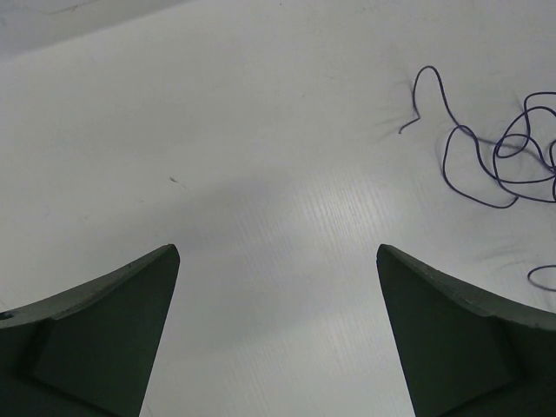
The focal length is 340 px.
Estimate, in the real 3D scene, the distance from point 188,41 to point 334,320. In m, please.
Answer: 0.275
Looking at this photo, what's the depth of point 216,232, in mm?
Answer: 296
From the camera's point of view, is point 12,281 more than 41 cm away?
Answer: No.
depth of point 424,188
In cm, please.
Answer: 29.5
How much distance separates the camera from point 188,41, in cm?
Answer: 29.9
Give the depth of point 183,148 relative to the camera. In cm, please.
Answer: 29.7
